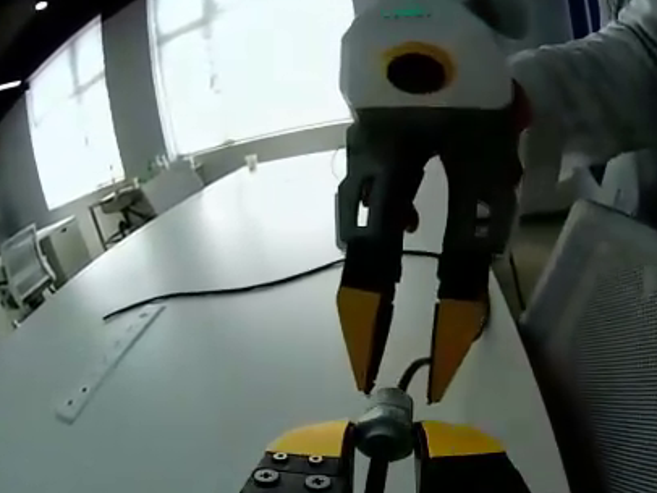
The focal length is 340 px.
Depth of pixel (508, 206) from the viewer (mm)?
138

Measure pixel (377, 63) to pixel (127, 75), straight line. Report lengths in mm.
3505

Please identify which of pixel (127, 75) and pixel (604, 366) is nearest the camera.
pixel (604, 366)

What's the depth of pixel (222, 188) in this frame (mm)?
1619

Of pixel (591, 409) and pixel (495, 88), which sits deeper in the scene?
pixel (591, 409)

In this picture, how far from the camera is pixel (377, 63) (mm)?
121

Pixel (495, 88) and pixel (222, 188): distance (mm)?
1627

